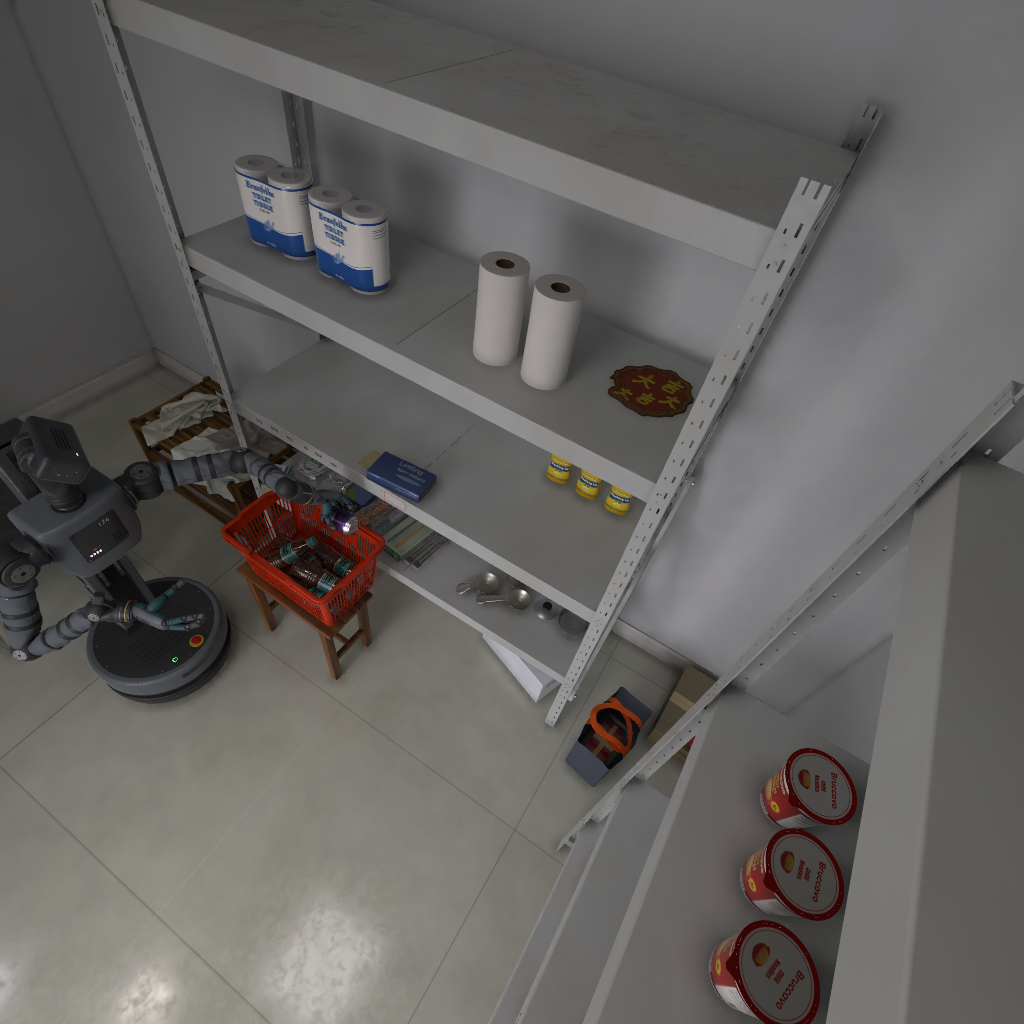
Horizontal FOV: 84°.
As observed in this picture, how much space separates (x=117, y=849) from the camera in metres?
1.834

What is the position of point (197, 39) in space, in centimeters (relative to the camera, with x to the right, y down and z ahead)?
(-61.2, -92.0, 111.1)

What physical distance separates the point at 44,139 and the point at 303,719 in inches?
103.19

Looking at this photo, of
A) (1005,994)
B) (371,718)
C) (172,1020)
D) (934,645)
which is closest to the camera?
(1005,994)

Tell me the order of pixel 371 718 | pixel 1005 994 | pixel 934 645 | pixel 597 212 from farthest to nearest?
pixel 371 718 > pixel 597 212 > pixel 934 645 > pixel 1005 994

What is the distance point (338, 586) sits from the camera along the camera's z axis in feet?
5.843

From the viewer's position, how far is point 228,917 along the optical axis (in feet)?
5.775

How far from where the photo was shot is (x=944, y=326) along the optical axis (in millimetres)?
1208

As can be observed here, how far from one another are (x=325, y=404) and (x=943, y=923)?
2.033m

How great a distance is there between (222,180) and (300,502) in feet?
4.410

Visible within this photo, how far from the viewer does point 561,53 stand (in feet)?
4.163

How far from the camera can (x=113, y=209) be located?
2.599 m

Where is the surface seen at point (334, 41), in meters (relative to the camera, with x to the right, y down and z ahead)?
(-0.345, -0.916, 1.111)

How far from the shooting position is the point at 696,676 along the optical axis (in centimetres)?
235.0

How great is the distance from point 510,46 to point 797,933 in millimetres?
1683

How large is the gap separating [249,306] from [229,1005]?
6.886 ft

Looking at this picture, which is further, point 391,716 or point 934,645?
point 391,716

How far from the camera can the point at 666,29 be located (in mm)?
1145

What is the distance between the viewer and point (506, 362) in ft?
4.561

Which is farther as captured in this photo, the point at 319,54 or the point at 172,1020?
the point at 172,1020

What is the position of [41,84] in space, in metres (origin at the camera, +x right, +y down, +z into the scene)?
(-1.888, -1.715, 2.290)

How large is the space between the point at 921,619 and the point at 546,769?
6.398 feet
